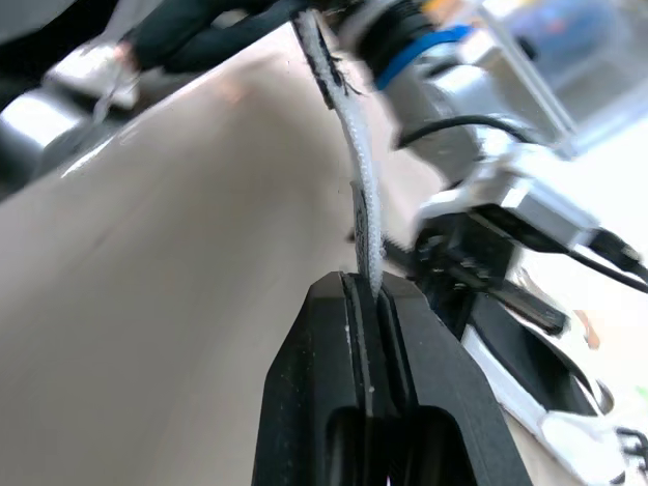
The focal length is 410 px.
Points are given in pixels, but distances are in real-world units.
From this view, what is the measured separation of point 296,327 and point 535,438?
0.984ft

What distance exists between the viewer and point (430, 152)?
0.269 m

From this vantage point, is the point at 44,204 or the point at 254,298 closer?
the point at 44,204

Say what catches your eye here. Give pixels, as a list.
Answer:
- strap (362,202)

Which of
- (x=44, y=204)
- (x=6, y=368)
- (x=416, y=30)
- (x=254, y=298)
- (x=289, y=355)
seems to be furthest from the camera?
(x=416, y=30)

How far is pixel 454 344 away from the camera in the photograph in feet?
0.219

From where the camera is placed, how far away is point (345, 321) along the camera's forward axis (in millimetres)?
69

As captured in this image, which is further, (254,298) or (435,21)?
(435,21)

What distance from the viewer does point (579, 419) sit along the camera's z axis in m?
0.299

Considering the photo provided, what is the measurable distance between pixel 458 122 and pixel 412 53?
56 millimetres

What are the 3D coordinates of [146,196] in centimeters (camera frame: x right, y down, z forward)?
(-7.1, -1.9, 16.4)

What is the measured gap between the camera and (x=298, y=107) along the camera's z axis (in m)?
0.303

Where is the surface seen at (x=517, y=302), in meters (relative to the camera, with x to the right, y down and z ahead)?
(0.095, 0.029, 0.200)

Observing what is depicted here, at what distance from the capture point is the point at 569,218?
158 mm

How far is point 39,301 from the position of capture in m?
0.116

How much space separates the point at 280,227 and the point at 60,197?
0.338 feet

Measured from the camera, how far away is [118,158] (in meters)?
0.163

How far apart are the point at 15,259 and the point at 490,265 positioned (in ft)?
0.613
